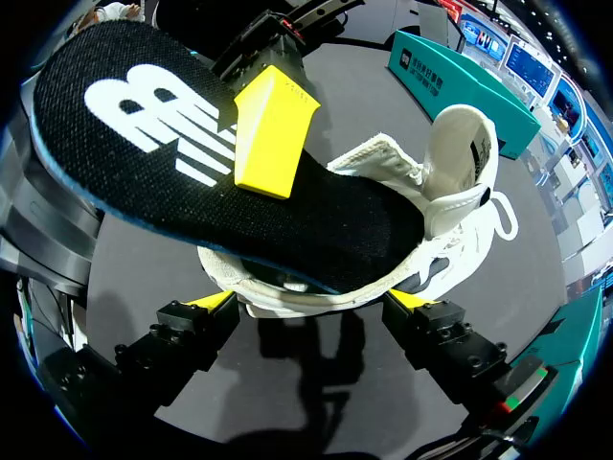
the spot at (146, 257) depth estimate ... 190 millimeters
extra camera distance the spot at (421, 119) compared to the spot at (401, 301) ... 235 millimeters
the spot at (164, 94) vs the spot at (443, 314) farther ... The spot at (443, 314)
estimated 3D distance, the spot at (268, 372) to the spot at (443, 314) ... 160 millimeters
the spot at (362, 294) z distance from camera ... 94 millimeters
